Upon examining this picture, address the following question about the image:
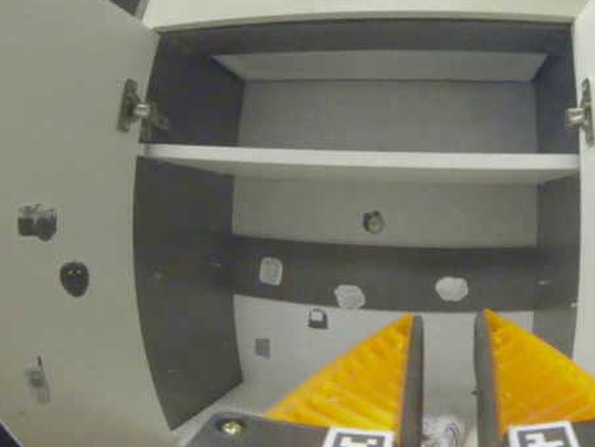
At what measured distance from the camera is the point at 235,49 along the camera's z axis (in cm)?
46.1

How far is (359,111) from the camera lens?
1.993 feet

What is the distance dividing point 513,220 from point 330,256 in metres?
0.29

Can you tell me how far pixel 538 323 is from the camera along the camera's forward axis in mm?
524

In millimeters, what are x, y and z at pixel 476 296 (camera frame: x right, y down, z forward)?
(259, 133, 583)

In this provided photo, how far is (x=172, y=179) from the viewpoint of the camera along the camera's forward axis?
53.1 centimetres

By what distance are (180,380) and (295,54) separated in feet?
1.70

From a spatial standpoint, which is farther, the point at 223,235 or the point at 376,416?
the point at 223,235

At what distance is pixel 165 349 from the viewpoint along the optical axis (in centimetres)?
51.4

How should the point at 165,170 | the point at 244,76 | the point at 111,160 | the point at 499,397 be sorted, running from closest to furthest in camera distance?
the point at 499,397 < the point at 111,160 < the point at 165,170 < the point at 244,76

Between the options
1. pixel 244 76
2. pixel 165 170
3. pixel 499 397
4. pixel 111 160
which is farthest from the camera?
pixel 244 76

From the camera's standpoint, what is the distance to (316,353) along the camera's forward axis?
2.215ft

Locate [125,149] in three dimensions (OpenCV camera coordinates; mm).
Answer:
(-195, -78, 434)

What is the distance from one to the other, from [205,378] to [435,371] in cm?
35.4

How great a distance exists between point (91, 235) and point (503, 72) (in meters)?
0.55

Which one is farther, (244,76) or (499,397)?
(244,76)

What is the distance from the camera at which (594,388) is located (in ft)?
0.27

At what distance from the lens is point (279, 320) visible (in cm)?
69.3

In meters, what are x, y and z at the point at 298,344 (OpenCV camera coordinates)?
(-0.011, 0.229, 0.685)

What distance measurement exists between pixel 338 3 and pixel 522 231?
1.470 ft

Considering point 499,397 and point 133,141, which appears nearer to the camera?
point 499,397

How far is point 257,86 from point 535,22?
470 mm

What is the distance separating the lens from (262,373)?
71.3 centimetres
